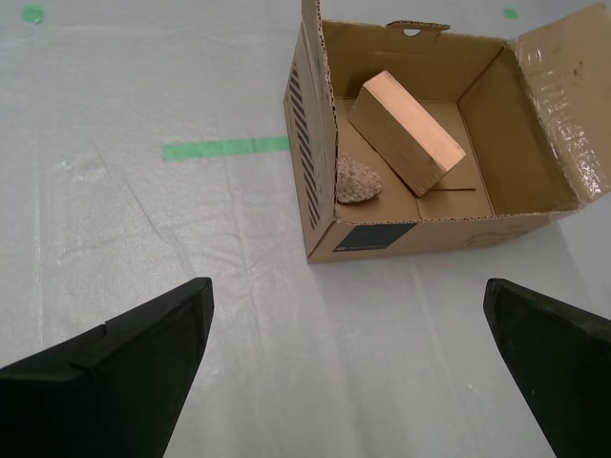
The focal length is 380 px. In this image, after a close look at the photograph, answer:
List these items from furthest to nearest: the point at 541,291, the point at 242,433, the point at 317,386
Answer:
the point at 541,291 → the point at 317,386 → the point at 242,433

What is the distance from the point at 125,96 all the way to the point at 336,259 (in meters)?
0.28

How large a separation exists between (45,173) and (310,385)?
1.027 ft

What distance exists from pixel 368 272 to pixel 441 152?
0.14 metres

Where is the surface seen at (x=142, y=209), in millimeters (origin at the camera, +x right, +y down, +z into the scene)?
(-163, -22, 355)

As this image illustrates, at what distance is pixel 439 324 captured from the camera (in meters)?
0.38

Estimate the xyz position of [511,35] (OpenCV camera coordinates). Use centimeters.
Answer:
(30.0, -30.1, 56.9)

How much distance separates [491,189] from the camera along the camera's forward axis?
44.0 cm

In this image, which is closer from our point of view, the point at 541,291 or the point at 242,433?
the point at 242,433

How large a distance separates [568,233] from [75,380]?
0.53 meters

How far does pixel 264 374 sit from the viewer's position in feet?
1.07

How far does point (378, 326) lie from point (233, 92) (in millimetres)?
299

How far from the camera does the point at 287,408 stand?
321mm

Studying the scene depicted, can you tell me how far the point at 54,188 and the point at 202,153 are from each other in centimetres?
13.8

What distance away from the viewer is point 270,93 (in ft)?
1.42

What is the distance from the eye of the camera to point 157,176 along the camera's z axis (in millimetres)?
369

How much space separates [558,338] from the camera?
78 mm

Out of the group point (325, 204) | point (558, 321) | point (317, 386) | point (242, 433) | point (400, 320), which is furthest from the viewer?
point (400, 320)

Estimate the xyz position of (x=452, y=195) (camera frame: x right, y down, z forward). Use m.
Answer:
(0.160, -0.044, 0.432)

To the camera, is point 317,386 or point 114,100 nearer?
point 317,386

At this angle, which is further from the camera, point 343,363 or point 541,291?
point 541,291

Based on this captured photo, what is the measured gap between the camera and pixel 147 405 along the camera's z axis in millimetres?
73

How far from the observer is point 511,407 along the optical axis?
36.5 centimetres
